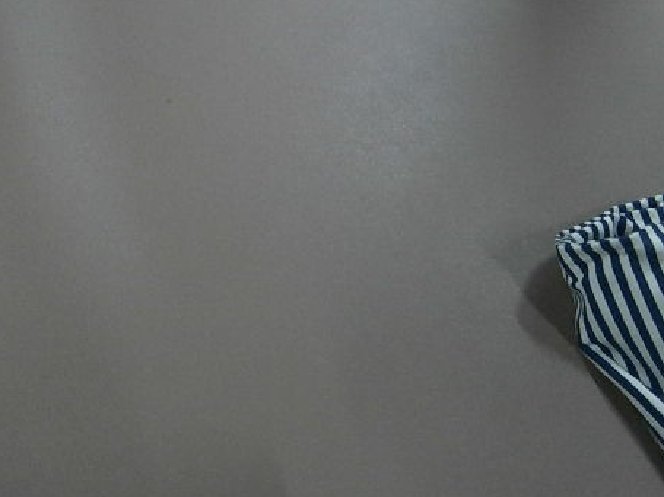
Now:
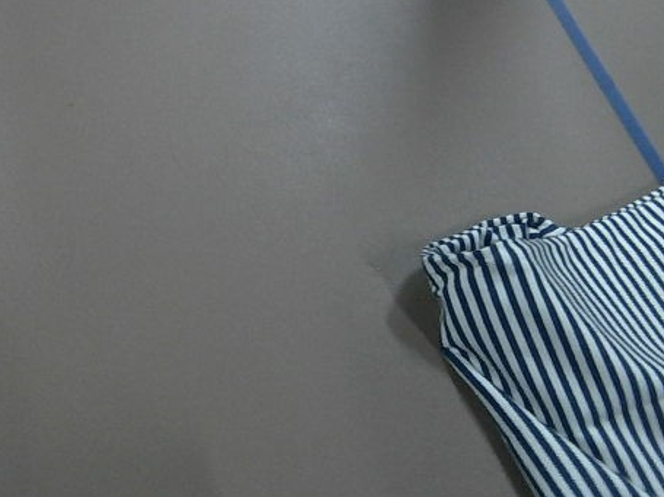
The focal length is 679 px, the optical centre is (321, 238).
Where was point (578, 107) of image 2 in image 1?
out of view
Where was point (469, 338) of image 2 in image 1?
[613, 333]
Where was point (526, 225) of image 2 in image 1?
[663, 209]
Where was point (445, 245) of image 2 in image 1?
[577, 233]
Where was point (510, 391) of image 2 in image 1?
[660, 389]
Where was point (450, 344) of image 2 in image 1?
[590, 340]
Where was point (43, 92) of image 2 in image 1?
[139, 89]
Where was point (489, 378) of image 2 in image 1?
[637, 376]
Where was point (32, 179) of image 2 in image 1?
[134, 178]
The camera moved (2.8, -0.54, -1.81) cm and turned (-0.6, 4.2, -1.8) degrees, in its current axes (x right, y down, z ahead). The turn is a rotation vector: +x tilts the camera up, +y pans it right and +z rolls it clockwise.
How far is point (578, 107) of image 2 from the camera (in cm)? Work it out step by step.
In image 1: out of view, so can't triangulate
Depth ≈ 35.8 cm
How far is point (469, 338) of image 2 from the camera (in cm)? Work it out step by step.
In image 1: (613, 333)
Lens distortion: small
Corrected for the turn = (613, 333) rotated by (0.6, -4.2, 1.8) degrees = (552, 331)
Parallax in x = 552 - 469 = 83 px
Pixels from centre = 552 - 321 = 231 px
Depth = (focal length * move right - pixels from centre * move ahead) / parallax = (679 * 2.8 - 231 * (-1.81)) / 83 = (1901.2 - (-418.11)) / 83 = 2319.31 / 83 = 27.9 cm
